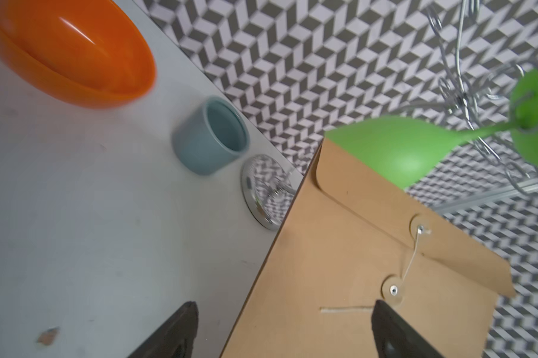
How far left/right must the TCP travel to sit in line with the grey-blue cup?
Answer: 7.9 centimeters to the left
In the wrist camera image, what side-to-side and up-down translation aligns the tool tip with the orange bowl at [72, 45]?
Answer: 22.4 centimeters to the left, 12.2 centimeters up
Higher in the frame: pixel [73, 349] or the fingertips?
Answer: the fingertips
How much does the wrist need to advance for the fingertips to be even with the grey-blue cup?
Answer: approximately 20.2 centimeters
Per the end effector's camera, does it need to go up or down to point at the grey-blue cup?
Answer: up
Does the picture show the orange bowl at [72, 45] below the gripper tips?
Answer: no
